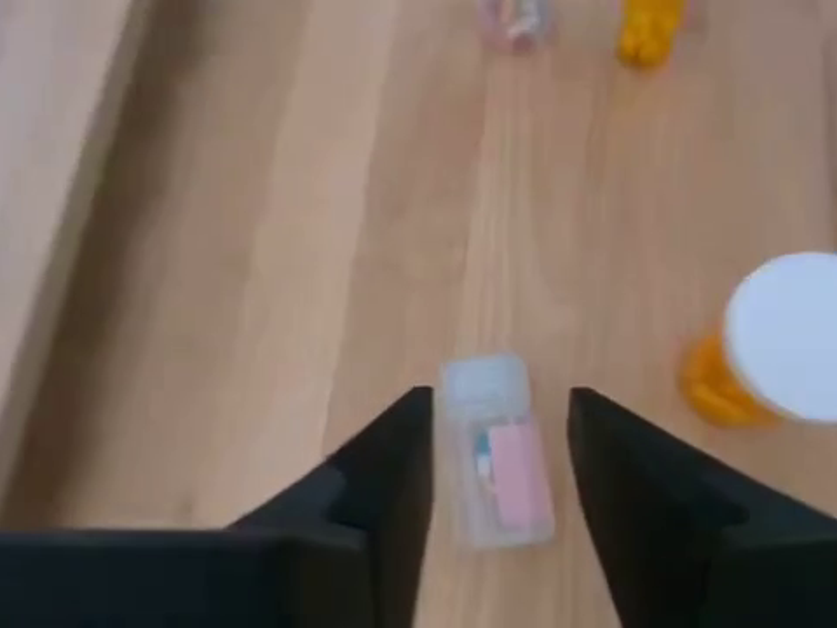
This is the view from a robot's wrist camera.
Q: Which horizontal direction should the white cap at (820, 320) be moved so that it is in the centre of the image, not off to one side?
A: left
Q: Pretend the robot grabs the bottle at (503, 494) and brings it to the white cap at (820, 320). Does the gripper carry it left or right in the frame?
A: right
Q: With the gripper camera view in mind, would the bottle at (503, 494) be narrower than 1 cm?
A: no
